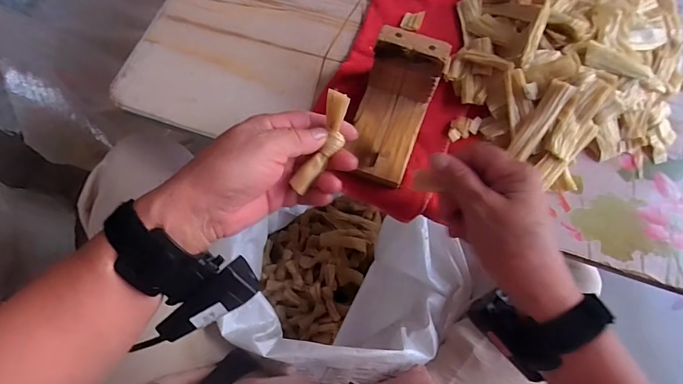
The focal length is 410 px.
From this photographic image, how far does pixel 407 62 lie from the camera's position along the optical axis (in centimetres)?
34.1

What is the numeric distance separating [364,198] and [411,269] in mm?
181

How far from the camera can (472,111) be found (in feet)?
1.298

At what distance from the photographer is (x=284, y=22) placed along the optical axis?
438 mm

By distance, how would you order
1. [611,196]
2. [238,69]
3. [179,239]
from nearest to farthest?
[179,239], [611,196], [238,69]

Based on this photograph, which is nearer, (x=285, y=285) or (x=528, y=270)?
(x=528, y=270)

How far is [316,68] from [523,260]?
0.272m

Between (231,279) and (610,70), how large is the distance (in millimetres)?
389

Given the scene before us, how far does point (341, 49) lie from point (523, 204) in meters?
0.251

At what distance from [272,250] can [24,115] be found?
0.389m

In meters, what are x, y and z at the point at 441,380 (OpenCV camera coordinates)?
(0.103, 0.195, 0.424)

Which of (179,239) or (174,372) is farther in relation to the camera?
(174,372)

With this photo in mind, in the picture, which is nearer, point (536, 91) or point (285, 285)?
point (536, 91)

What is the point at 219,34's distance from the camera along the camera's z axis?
428 millimetres

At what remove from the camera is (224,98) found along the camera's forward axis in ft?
1.338

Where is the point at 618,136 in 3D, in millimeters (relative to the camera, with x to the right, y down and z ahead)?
(261, -52, 387)

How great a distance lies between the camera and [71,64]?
676 millimetres

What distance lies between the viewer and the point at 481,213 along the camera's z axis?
28.0cm

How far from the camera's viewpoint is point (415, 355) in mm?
433

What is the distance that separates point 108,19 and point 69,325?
675 mm

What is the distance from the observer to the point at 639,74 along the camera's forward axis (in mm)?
385

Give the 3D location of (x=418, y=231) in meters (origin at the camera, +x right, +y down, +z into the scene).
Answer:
(0.095, 0.049, 0.503)

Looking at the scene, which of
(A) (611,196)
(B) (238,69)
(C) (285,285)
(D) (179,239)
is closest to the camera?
(D) (179,239)
